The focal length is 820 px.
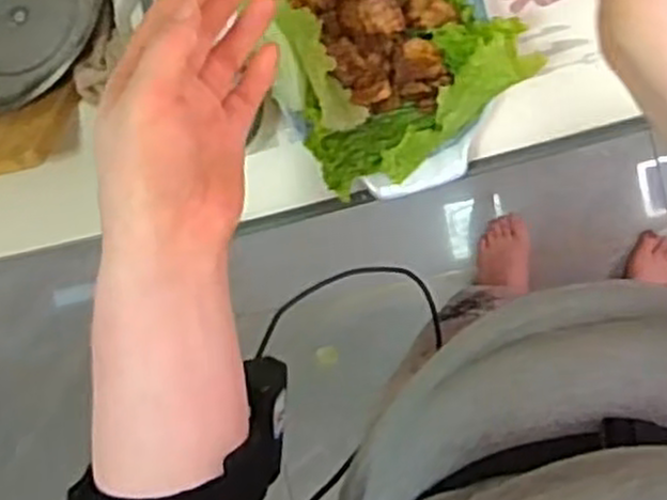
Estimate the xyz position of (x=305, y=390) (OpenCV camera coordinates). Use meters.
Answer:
(-0.050, 0.258, 1.541)

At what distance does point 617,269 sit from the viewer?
1.440 metres

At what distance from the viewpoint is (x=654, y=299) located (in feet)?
1.666

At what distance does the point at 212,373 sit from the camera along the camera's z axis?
40.6 cm

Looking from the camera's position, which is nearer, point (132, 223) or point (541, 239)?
point (132, 223)

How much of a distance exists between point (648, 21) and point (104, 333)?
305 millimetres

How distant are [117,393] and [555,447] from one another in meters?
0.213

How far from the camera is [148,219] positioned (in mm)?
377

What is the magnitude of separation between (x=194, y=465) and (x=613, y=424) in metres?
0.207

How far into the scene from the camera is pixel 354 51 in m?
0.611

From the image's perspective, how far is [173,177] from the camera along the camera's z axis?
380 millimetres

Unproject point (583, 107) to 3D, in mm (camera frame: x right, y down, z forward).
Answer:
(194, -111, 618)

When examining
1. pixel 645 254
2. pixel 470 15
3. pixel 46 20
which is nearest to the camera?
pixel 470 15

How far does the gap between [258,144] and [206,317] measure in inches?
11.28

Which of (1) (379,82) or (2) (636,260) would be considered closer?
(1) (379,82)

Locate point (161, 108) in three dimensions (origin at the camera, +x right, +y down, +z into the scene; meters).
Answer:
(-0.076, -0.063, 0.372)

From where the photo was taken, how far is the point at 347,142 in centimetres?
62.0

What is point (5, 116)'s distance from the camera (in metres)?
0.729

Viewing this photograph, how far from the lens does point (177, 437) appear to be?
398 millimetres

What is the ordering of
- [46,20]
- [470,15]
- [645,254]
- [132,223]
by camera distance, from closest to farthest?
1. [132,223]
2. [470,15]
3. [46,20]
4. [645,254]

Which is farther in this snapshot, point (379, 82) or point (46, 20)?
point (46, 20)

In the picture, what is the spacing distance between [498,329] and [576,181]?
1000mm

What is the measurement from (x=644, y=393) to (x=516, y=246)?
1101 millimetres
